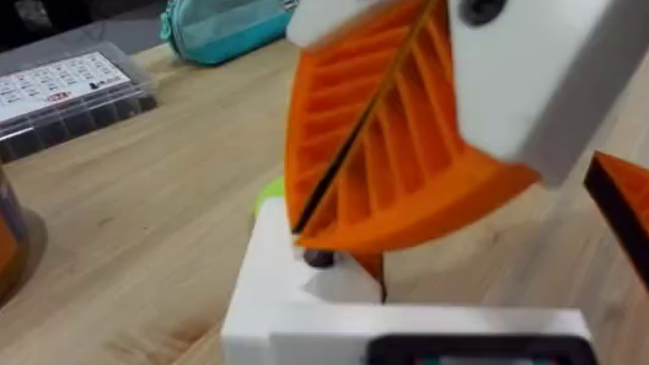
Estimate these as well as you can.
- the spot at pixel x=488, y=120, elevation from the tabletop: 24cm
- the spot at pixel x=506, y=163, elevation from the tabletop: 24cm
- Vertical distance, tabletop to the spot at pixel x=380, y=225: 22cm
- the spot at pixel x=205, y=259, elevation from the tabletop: 0cm
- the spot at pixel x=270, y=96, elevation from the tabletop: 0cm
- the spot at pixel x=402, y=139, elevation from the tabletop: 23cm
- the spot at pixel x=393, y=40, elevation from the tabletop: 24cm
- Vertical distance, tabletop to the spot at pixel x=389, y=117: 23cm
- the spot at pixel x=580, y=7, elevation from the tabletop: 26cm
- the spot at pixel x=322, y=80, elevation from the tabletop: 23cm
